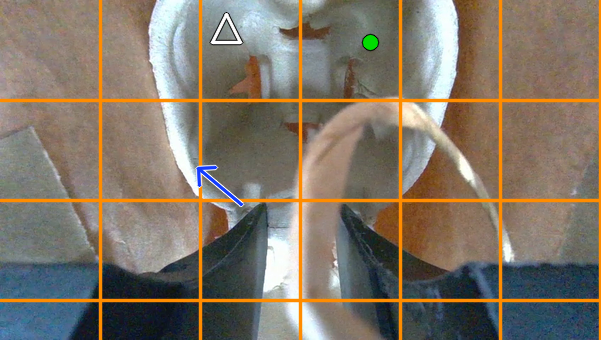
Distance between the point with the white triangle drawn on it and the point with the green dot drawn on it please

2.2 in.

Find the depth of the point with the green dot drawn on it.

4.8 in.

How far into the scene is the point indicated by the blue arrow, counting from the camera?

4.9 in.

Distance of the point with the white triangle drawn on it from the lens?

4.6 in.

